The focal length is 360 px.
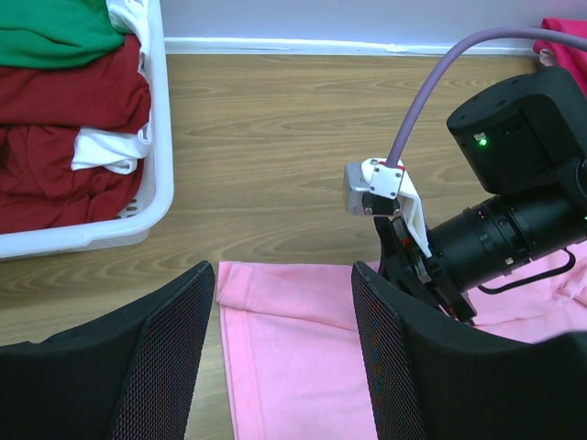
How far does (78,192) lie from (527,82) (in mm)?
377

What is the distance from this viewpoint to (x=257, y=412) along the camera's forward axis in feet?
1.037

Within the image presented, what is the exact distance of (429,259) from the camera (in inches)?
10.16

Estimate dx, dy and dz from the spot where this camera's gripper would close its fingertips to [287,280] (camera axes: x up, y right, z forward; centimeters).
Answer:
(-3.9, -0.2, 22.7)

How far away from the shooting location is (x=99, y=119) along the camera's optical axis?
1.104 ft

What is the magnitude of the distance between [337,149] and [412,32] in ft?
0.930

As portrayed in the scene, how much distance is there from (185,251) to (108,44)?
0.214 metres

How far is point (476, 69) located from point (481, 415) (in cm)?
67.8

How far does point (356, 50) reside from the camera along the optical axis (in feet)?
1.872

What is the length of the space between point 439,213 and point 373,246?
4.18 inches

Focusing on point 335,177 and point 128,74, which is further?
point 335,177

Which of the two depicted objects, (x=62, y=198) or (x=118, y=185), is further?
(x=118, y=185)

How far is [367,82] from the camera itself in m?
0.539

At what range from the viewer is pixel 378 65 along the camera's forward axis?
561 mm

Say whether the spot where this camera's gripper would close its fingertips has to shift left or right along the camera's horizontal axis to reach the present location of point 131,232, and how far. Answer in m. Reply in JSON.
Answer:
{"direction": "left", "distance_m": 0.116}

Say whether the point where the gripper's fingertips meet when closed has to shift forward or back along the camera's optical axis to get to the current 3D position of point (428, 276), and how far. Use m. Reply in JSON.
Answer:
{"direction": "forward", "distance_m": 0.100}

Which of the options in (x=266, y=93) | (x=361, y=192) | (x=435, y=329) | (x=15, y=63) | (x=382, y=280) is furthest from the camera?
(x=266, y=93)

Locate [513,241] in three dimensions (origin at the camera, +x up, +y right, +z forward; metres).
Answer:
(-0.012, 0.154, 0.252)

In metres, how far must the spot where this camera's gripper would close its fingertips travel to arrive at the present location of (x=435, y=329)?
0.081

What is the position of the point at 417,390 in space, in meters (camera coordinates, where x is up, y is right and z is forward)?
(-0.032, 0.023, 0.068)

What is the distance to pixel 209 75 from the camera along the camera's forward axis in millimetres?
493

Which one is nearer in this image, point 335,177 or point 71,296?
point 71,296

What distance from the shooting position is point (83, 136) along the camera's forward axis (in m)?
0.343

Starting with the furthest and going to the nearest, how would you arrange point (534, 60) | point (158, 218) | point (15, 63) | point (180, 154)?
1. point (534, 60)
2. point (180, 154)
3. point (15, 63)
4. point (158, 218)

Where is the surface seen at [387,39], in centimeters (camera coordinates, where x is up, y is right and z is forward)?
(30.5, 15.1, 58.9)

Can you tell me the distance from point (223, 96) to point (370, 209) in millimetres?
324

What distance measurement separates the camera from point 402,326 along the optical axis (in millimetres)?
81
